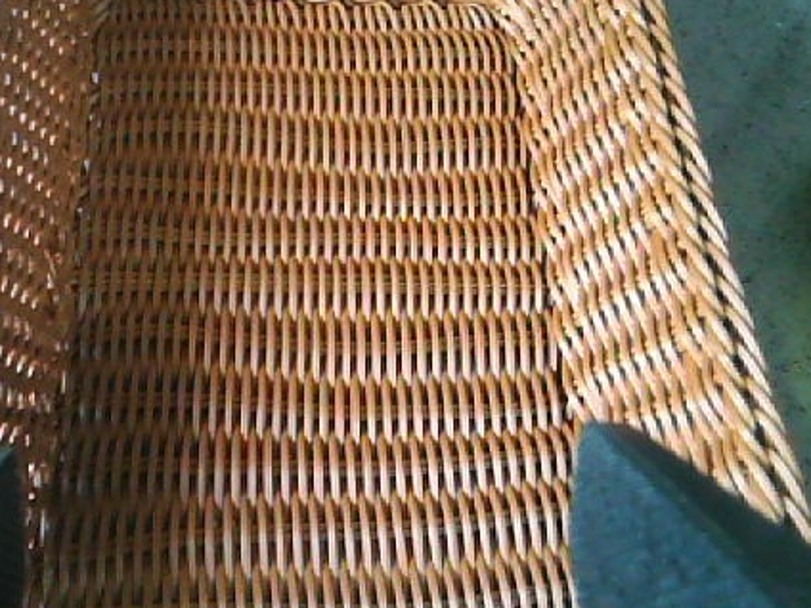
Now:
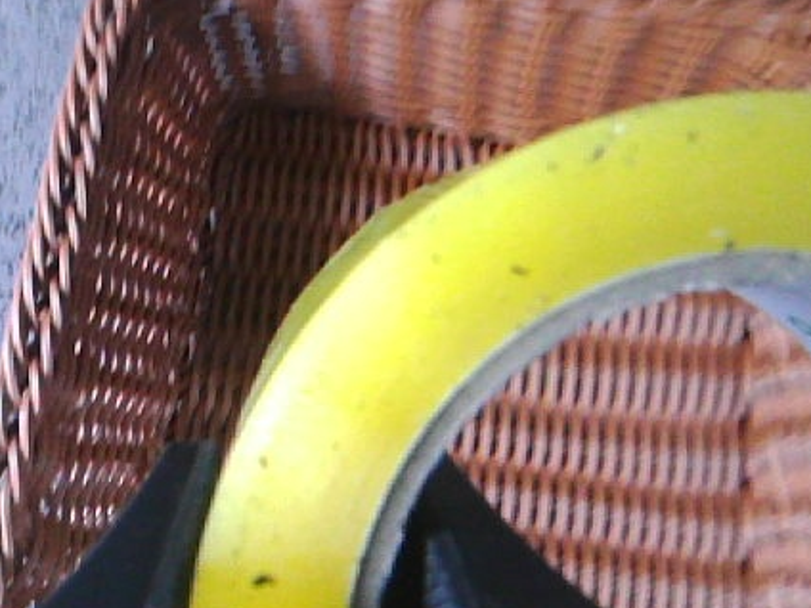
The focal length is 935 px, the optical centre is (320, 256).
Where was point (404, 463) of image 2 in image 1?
moved
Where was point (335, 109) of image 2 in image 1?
out of view
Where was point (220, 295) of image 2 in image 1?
[110, 123]
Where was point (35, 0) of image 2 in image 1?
out of view
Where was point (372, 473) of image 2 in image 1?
moved
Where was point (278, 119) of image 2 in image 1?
[144, 2]
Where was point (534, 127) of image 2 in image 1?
out of view
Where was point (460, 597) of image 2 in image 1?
on the gripper
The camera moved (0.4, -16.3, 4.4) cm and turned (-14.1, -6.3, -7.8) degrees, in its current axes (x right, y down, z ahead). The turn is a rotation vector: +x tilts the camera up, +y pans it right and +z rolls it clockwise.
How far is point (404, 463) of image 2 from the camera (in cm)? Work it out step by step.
Match in image 1: it moved, so can't triangulate
Estimated depth ≈ 8.5 cm
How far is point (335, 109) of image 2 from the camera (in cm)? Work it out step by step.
Match in image 1: out of view, so can't triangulate
Estimated depth ≈ 32.2 cm
